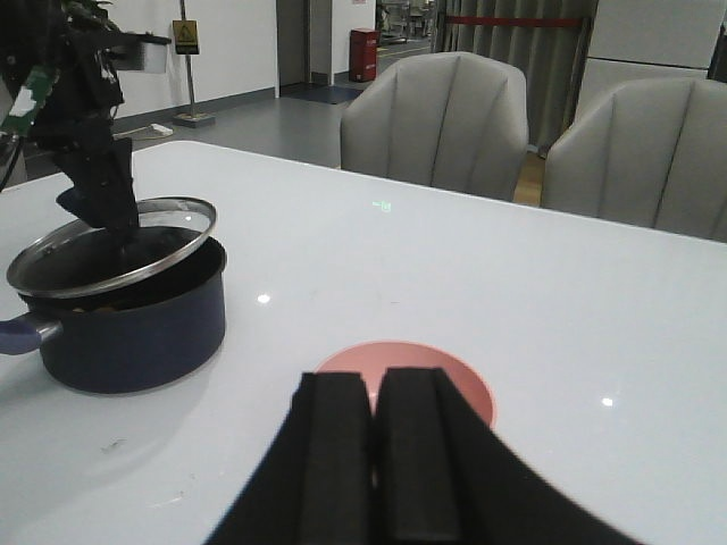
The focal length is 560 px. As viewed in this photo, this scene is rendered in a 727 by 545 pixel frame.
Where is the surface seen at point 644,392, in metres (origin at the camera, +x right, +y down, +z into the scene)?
(0.254, 0.119, 0.504)

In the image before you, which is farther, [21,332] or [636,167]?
[636,167]

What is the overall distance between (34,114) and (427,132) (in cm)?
116.1

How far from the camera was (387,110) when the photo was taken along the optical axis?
1441 millimetres

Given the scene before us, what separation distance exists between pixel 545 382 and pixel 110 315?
0.375 metres

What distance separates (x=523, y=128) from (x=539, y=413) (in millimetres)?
930

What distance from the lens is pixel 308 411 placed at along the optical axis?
97 mm

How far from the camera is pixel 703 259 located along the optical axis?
0.762m

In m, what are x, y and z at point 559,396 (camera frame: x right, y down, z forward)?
(0.174, 0.120, 0.493)

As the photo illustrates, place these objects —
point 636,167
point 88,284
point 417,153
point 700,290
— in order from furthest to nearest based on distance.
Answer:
point 417,153, point 636,167, point 700,290, point 88,284

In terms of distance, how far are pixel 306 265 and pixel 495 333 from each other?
0.251 metres

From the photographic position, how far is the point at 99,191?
43.3 cm

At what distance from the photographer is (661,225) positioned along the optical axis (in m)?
1.219

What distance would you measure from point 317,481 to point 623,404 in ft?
1.570

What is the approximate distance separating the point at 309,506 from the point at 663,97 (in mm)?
1344

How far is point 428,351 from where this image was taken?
1.485 feet

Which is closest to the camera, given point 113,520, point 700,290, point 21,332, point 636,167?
point 113,520

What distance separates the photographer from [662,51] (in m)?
2.675

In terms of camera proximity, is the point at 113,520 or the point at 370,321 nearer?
the point at 113,520

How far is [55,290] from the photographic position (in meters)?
0.437

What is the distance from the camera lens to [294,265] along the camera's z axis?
2.296 ft

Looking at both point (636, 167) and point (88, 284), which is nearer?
point (88, 284)

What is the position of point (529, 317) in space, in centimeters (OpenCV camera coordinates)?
(18.4, 6.3, 61.0)
